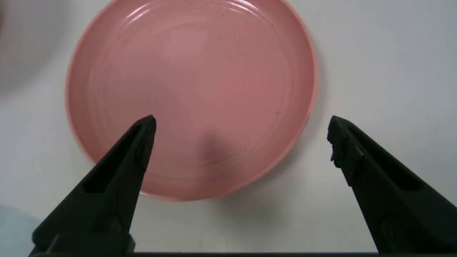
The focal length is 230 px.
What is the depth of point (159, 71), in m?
0.183
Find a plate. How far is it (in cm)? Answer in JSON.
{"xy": [191, 96], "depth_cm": 17.7}
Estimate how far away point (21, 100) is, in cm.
18.3
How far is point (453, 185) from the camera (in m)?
0.140
